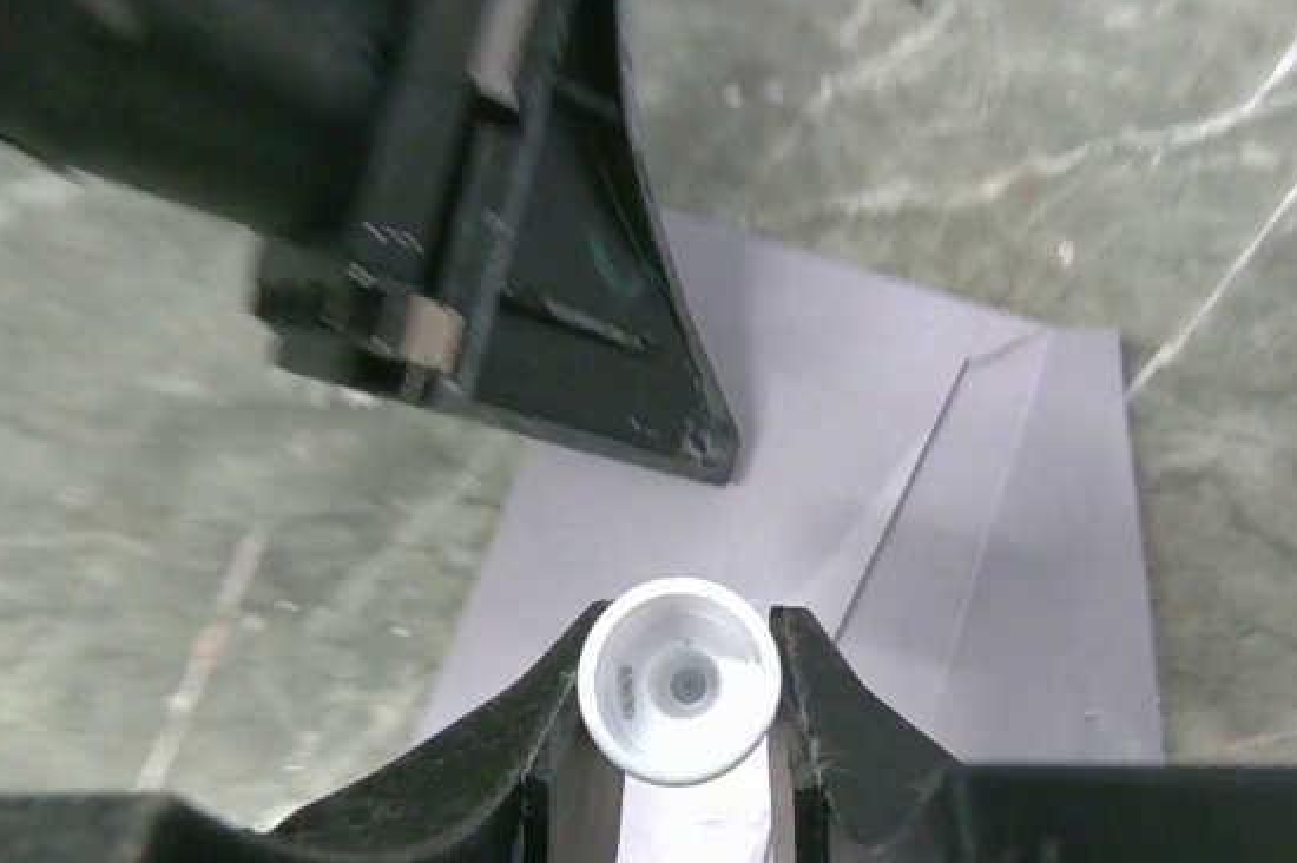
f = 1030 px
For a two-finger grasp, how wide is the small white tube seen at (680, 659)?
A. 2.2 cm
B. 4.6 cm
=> A. 2.2 cm
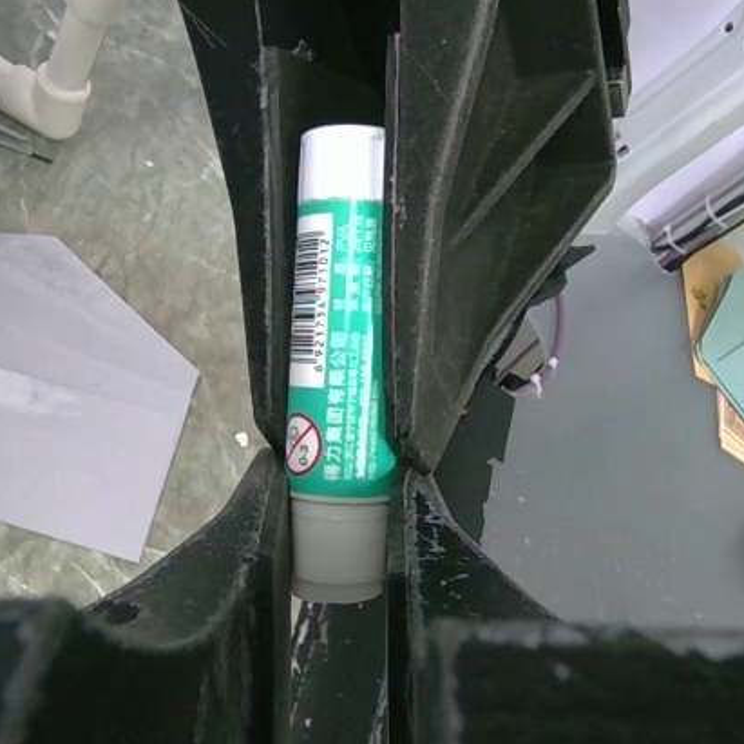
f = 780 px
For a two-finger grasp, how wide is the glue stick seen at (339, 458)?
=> 1.5 cm
